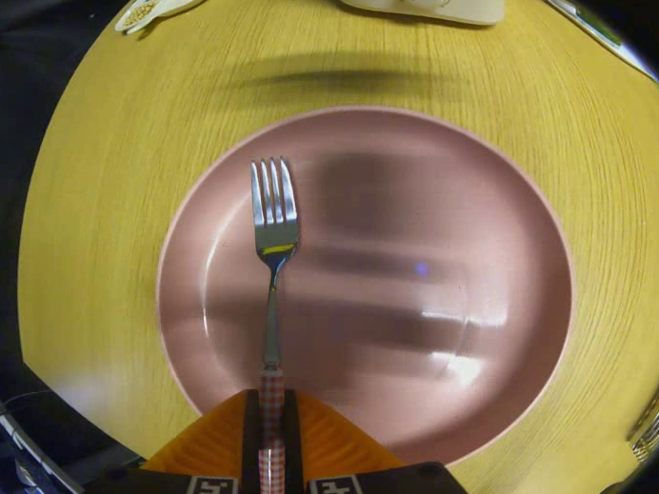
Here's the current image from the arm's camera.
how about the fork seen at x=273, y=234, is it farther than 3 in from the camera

Yes.

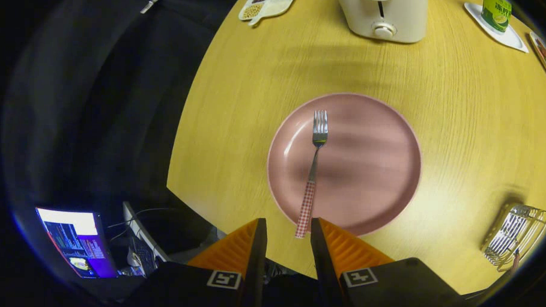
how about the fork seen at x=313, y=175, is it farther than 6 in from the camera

Yes.

